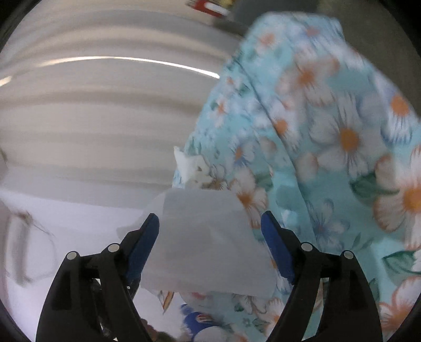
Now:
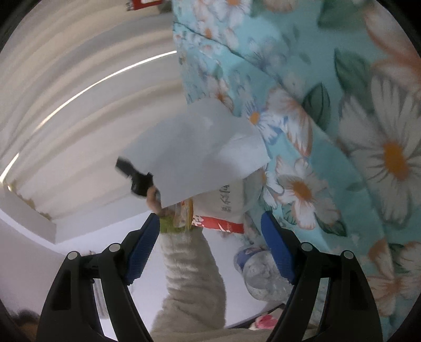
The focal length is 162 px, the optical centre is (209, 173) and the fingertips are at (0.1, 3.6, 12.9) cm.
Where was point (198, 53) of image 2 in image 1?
[252, 133]
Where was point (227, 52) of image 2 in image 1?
[291, 175]
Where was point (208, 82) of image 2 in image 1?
[240, 171]
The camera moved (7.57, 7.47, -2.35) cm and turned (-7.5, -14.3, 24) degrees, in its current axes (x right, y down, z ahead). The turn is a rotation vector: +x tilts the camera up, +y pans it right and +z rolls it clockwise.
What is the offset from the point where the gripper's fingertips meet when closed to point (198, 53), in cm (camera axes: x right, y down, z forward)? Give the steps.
Match in image 1: (252, 133)
Lens distortion: large, but it has little effect on this depth
Without the rotation = (252, 133) rotated by (7.5, 14.3, -24) degrees = (273, 80)
Disparity in x = 273 - 198 = 75 px
Pixels from centre = 273 - 209 = 64 px
Depth = (focal length · move right - pixels from centre · move ahead) / disparity = (162 · 7.57 - 64 · (-2.35)) / 75 = (1226.34 - (-150.4)) / 75 = 1376.74 / 75 = 18.4 cm
Right of the camera ≈ -1.5 cm
Down from the camera ≈ -17.3 cm
Offset = (right, down, depth) - fingertips = (-1.5, -17.3, 18.4) - (0.1, 3.6, 12.9) = (-1.6, -20.9, 5.5) cm
Between the fingers? no
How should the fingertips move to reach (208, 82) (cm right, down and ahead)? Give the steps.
Match in image 1: (240, 171)
Lens distortion: large, but it has little effect on this depth
Without the rotation = (240, 171) rotated by (7.5, 14.3, -24) degrees = (276, 126)
Disparity in x = 276 - 208 = 68 px
Pixels from centre = 276 - 209 = 67 px
Depth = (focal length · move right - pixels from centre · move ahead) / disparity = (162 · 7.57 - 67 · (-2.35)) / 68 = (1226.34 - (-157.45)) / 68 = 1383.79 / 68 = 20.3 cm
Right of the camera ≈ -0.2 cm
Down from the camera ≈ -12.8 cm
Offset = (right, down, depth) - fingertips = (-0.2, -12.8, 20.3) - (0.1, 3.6, 12.9) = (-0.3, -16.4, 7.4) cm
Between the fingers? no
